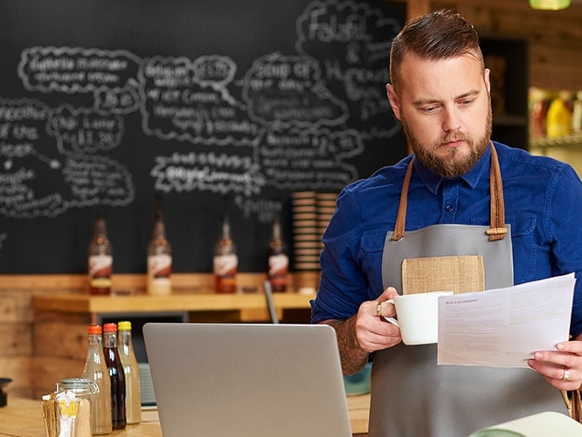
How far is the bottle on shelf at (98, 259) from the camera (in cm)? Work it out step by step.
Edges: (100, 213), (100, 295)
True size ≈ 32.6 cm
Size in the image = 295 − 213 = 82 px
Focal length ≈ 1210 px
Distance = focal length × true size / size in the image = 1210 × 32.6 / 82 = 481.0 cm
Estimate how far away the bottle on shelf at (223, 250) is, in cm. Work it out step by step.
Edges: (225, 215), (225, 293)
True size ≈ 32.9 cm
Size in the image = 293 − 215 = 78 px
Distance = focal length × true size / size in the image = 1210 × 32.9 / 78 = 510.4 cm
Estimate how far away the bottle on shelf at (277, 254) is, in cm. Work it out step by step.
Edges: (277, 216), (279, 292)
True size ≈ 33.1 cm
Size in the image = √((279 − 277)² + (292 − 216)²) = 76 px
Distance = focal length × true size / size in the image = 1210 × 33.1 / 76 = 527.0 cm
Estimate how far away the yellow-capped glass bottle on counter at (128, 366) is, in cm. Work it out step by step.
Edges: (124, 321), (136, 424)
True size ≈ 20.9 cm
Size in the image = √((136 − 124)² + (424 − 321)²) = 104 px
Distance = focal length × true size / size in the image = 1210 × 20.9 / 104 = 243.2 cm
